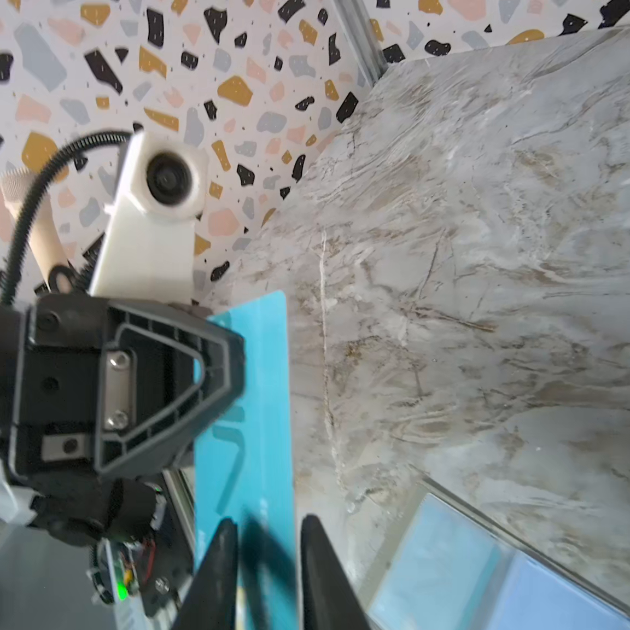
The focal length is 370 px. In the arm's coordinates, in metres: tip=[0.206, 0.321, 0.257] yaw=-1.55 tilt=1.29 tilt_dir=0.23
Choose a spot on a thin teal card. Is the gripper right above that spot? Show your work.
Thin teal card: at (246, 409)
Spot straight below the gripper: (265, 535)
Error right in the picture ≈ 0.006 m (as if seen from straight overhead; perspective puts the point's pixel left of the landing spot)
Error up in the picture ≈ 0.025 m
Picture right, in the arm's axes = (cos(yaw), sin(yaw)) = (cos(-1.55), sin(-1.55)) = (0.021, -1.000)
Picture up, in the arm's axes = (-sin(yaw), cos(yaw)) = (1.000, 0.021)
Move = error right · picture right + error up · picture up = 0.006 · (0.021, -1.000) + 0.025 · (1.000, 0.021) = (0.025, -0.005) m
New position = tip + move = (0.206, 0.321) + (0.025, -0.005) = (0.231, 0.316) m
Length of the move = √(0.025² + (-0.005)²) = 0.025 m
Lined up (within 0.02 m)? 0.025 ≥ 0.02, so no
